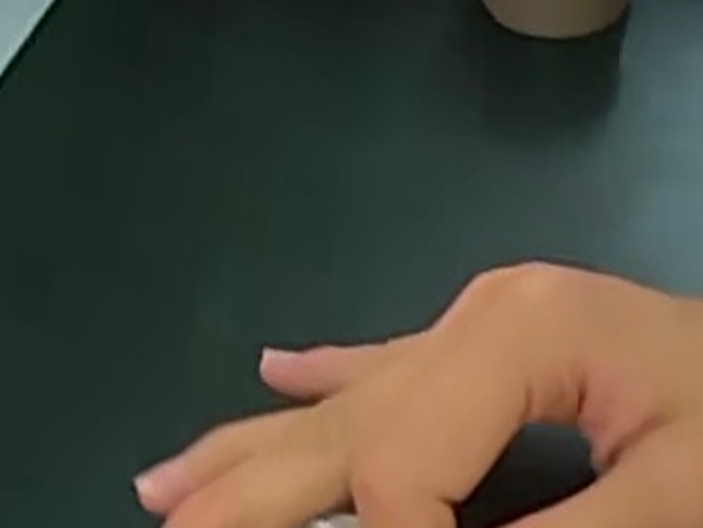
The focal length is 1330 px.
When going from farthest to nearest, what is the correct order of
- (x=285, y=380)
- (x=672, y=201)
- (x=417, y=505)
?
(x=672, y=201) → (x=285, y=380) → (x=417, y=505)

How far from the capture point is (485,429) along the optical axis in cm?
23.0

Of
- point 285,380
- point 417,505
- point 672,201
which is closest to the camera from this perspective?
point 417,505

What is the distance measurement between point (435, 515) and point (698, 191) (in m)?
0.195

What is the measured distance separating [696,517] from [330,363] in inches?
4.17

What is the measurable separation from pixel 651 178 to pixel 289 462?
19.4cm

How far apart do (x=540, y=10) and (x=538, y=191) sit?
0.058m

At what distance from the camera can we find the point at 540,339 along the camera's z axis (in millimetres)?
233

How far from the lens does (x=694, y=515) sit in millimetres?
233

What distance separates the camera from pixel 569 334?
0.234 metres

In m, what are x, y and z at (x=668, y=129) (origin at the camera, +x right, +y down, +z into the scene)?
(0.096, -0.041, 0.394)

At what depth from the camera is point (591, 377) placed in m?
0.235

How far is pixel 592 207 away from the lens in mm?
409

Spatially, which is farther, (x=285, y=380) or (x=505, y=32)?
(x=505, y=32)

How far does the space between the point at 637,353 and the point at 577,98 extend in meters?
0.190

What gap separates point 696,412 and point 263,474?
79mm

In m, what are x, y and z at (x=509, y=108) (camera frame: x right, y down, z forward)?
(0.050, -0.050, 0.420)

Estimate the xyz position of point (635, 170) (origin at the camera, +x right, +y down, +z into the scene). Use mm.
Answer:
(87, -29, 400)

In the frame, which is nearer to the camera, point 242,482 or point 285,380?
point 242,482

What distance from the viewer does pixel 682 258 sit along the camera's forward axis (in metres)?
0.395

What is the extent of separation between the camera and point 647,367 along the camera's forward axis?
234 millimetres

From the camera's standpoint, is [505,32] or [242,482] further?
[505,32]

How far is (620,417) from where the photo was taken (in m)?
0.237
